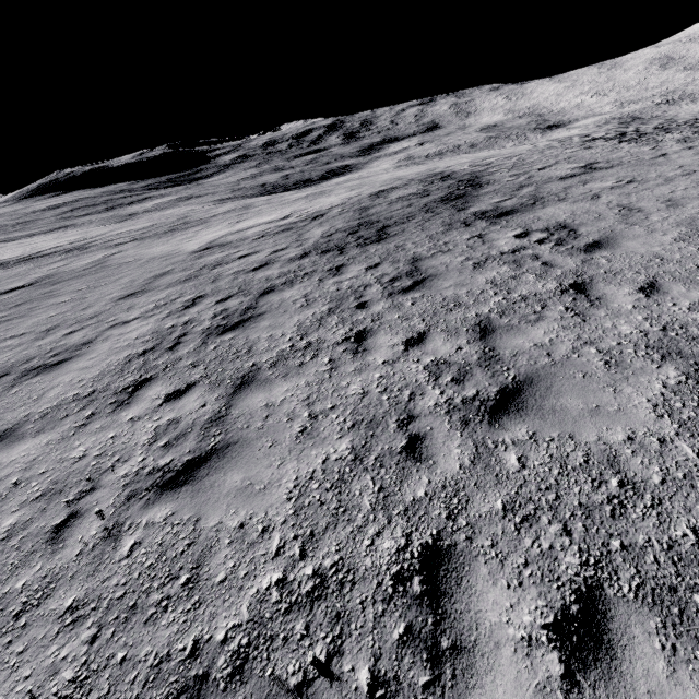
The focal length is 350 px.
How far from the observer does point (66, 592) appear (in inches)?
132

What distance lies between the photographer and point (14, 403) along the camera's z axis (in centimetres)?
668

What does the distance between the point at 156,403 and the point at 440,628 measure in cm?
515

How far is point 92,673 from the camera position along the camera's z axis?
9.03 ft

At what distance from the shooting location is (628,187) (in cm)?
1158

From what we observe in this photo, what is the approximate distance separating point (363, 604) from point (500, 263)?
741cm

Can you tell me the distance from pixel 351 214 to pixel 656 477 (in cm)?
1497

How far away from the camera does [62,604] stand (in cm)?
325

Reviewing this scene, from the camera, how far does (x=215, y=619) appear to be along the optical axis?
9.55 feet

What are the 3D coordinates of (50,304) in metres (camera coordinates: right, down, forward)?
(-10.26, -1.56, 12.01)

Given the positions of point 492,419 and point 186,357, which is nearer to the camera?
point 492,419

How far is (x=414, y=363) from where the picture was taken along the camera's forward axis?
5.41 m

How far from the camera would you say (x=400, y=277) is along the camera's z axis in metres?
8.44

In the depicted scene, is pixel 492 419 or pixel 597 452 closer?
pixel 597 452

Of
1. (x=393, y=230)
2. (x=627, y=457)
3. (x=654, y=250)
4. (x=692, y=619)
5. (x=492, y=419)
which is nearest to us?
(x=692, y=619)

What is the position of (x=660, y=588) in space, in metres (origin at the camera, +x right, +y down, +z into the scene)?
(2.28, 1.75, 2.57)

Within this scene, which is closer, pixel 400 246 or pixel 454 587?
pixel 454 587

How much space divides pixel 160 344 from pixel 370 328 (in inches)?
187

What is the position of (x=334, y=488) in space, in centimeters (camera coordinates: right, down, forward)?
(-16, 150, 377)

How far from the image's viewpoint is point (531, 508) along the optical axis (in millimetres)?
3219

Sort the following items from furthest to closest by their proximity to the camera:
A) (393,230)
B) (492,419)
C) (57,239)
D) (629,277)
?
(57,239), (393,230), (629,277), (492,419)

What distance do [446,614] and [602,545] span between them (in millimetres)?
1411

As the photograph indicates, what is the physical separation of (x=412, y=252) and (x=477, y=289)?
10.6ft
